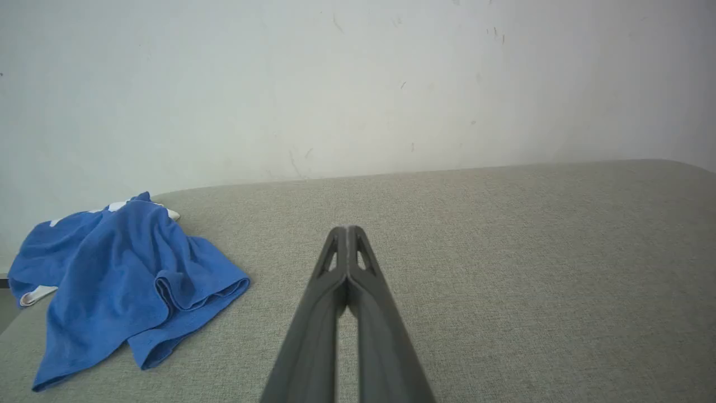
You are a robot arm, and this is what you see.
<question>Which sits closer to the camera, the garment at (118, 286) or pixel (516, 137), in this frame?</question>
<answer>The garment at (118, 286)</answer>
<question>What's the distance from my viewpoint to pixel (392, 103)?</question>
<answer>551 mm</answer>
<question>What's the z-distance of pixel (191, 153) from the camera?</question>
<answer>588 mm</answer>
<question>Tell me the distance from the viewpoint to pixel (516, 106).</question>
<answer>563 mm</answer>
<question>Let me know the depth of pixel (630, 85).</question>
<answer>545 mm</answer>
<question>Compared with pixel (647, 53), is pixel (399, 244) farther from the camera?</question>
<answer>No</answer>
